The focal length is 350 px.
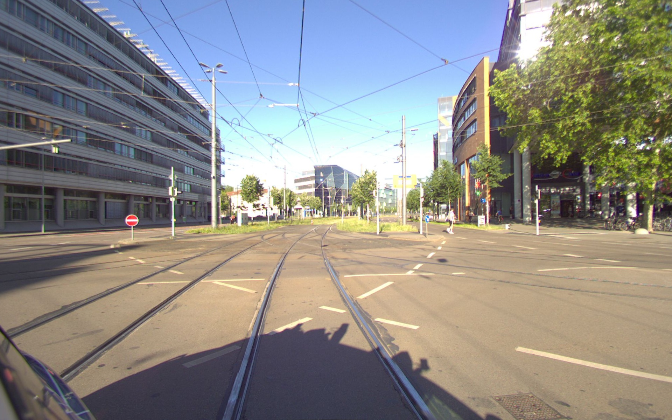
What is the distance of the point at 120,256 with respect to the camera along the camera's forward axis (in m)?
14.1

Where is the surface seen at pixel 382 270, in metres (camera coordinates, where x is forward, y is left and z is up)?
(9.99, -1.48, -1.73)

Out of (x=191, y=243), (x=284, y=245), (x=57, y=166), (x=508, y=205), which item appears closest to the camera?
(x=284, y=245)

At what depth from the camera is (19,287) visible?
7.66 meters

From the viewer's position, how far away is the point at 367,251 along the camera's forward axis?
15659 mm

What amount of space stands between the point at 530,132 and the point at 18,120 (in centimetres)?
4543

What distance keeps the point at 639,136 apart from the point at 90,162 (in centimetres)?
4999

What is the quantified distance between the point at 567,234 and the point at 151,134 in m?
53.3

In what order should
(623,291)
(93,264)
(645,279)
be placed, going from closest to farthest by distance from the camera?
(623,291) < (645,279) < (93,264)

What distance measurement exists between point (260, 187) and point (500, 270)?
111ft

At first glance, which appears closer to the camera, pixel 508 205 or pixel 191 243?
pixel 191 243

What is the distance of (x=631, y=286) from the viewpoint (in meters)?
7.48

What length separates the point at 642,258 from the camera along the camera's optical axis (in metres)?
12.5

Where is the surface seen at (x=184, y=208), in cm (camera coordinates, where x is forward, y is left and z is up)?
(6573, 2746, 13)

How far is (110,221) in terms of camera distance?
44239mm

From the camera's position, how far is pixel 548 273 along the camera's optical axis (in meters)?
9.23

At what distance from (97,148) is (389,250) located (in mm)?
39184

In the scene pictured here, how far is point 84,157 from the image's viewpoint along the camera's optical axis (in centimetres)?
3826

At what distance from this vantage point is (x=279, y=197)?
52336 millimetres

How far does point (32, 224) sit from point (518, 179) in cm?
5530

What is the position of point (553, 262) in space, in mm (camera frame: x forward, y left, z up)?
(11298, -7216, -1692)

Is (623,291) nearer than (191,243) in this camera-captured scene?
Yes

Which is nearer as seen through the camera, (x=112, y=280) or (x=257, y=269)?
(x=112, y=280)
